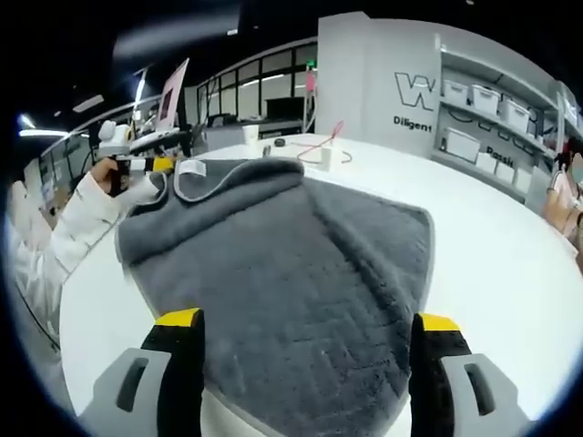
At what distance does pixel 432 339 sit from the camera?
0.07m

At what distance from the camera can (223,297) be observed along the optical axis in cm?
14.9

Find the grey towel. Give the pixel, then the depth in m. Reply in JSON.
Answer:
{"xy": [291, 274], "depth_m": 0.174}

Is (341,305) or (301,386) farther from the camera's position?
(341,305)

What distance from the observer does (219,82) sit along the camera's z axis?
3.74m

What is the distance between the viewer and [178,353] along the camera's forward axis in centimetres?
5.9

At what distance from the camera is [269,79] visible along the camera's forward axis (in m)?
3.08

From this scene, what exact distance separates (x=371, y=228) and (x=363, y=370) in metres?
0.17

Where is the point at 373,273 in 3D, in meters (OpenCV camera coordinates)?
(0.069, 0.045, 0.169)

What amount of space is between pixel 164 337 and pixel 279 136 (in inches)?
102.85

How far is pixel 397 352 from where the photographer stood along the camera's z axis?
105mm

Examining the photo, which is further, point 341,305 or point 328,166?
point 328,166

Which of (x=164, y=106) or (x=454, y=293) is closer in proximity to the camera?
(x=454, y=293)

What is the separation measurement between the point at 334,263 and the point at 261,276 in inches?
2.83

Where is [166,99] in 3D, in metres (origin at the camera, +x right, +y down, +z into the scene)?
(-0.501, -0.473, 0.470)

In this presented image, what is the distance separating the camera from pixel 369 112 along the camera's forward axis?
2.09 m

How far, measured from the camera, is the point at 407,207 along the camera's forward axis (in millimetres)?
271

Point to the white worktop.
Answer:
(492, 255)

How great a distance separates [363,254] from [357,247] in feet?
0.04
